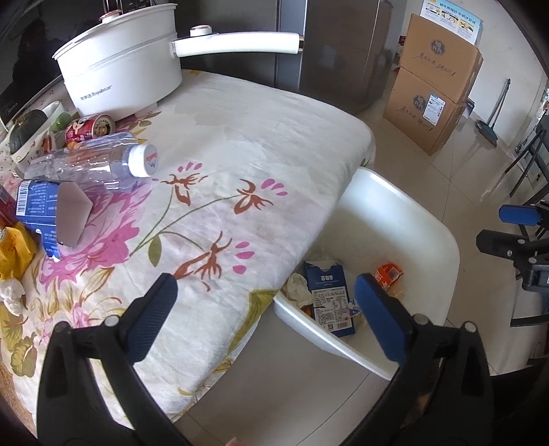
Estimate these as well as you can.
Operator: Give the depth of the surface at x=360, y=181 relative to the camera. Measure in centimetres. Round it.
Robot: 29 cm
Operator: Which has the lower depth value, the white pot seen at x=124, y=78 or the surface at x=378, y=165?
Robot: The white pot seen at x=124, y=78
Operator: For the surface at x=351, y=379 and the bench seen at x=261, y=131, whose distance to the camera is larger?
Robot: The surface at x=351, y=379
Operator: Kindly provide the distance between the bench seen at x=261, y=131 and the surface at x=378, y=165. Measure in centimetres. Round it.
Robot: 60 cm
